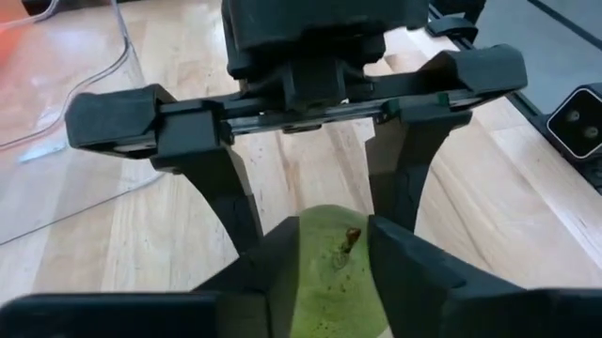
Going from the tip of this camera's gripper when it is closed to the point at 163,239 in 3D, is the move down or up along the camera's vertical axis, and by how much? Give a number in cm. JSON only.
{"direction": "down", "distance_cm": 3.1}

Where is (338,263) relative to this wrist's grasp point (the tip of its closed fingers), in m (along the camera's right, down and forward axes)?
(0.004, 0.017, 0.011)

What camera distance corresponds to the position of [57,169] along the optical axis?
10.50 inches

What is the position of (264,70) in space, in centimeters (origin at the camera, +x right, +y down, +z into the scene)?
(-1.5, -3.8, 11.5)

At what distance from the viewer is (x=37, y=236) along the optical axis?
0.748 ft

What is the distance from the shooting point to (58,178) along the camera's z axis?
0.260m

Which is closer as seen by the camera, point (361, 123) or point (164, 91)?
point (164, 91)

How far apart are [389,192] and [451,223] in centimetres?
11.4

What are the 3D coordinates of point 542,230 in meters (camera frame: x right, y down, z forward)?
(0.170, 0.041, 0.214)

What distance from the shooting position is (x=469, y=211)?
0.740 feet

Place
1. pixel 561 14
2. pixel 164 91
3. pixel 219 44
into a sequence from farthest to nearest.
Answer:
pixel 561 14 → pixel 219 44 → pixel 164 91

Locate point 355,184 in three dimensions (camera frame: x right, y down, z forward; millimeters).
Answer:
(41, 10, 245)

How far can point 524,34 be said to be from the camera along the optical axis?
170.4cm

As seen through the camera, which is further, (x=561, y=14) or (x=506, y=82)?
(x=561, y=14)

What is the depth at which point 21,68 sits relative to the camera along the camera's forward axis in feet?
1.197

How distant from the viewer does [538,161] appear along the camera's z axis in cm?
25.1

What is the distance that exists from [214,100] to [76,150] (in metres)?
0.239

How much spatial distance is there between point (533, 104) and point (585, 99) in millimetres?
63

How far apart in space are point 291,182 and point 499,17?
2.202 metres

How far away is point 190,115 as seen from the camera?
11.2 cm

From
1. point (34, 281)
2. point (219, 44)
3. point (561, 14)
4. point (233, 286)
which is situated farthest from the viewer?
point (561, 14)

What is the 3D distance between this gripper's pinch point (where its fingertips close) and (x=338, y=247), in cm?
1.9

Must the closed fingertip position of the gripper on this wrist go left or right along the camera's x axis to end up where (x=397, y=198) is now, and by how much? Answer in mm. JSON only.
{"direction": "right", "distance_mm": 30}

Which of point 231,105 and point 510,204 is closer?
point 231,105

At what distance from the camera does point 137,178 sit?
0.842ft

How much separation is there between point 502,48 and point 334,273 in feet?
0.359
